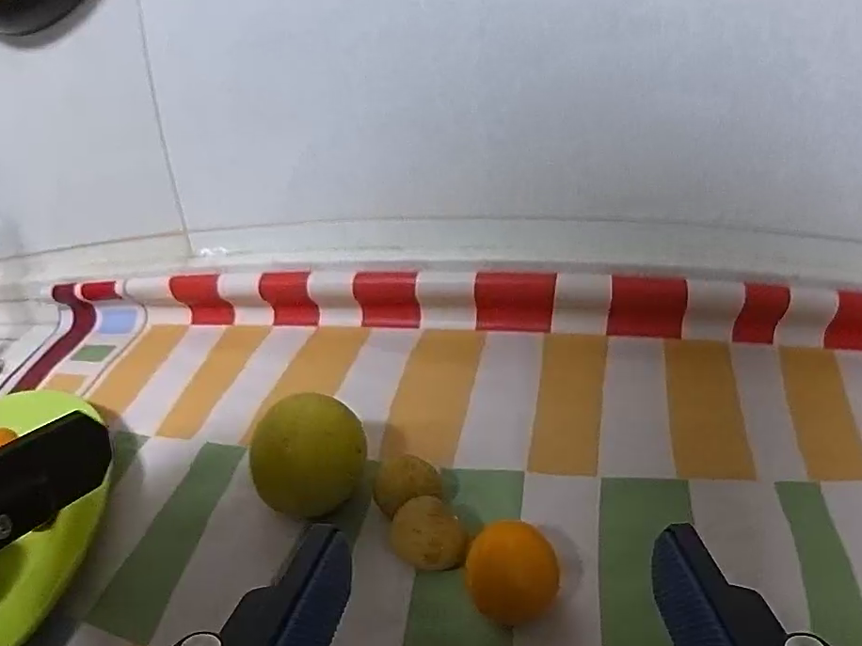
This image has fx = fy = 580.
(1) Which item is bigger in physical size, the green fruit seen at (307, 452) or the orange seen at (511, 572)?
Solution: green fruit
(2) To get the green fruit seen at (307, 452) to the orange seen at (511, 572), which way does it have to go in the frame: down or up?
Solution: down
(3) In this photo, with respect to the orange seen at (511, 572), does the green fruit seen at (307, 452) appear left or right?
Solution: left
